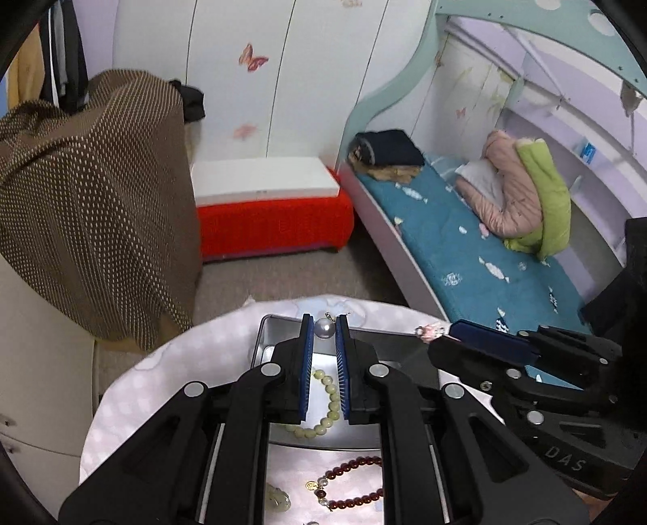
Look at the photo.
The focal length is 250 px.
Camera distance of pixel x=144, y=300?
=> Its depth is about 45.6 centimetres.
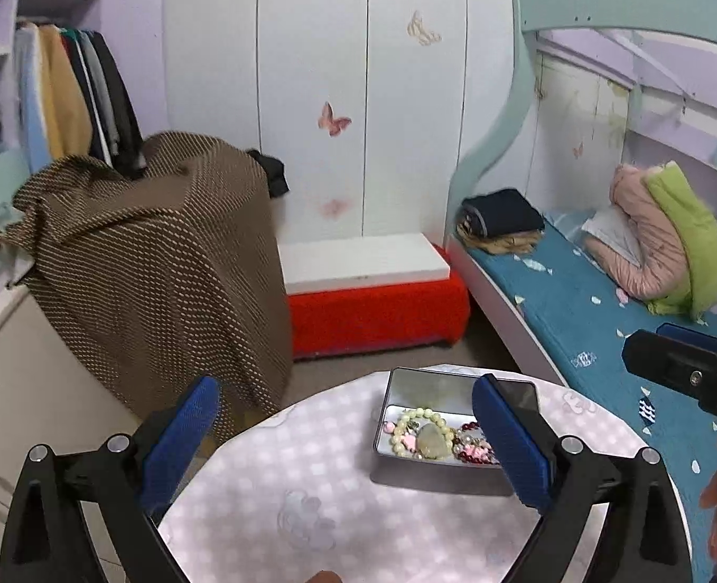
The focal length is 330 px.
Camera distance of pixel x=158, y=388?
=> Its depth is about 65.1 centimetres.
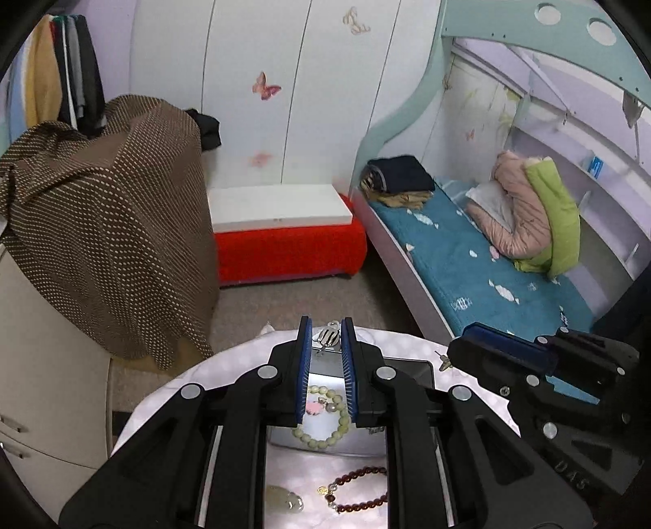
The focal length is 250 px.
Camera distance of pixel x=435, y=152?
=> Its depth is about 127.7 centimetres.
